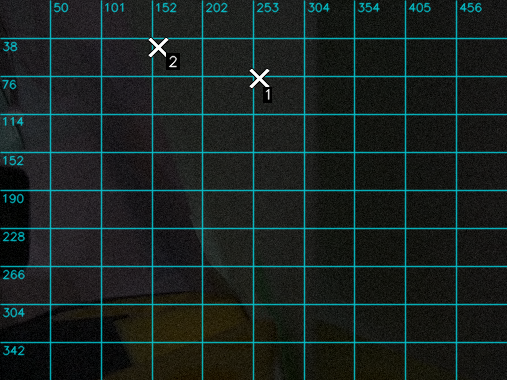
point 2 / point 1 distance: 1.9 inches
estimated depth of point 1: 3.7 inches
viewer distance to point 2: 5.1 inches
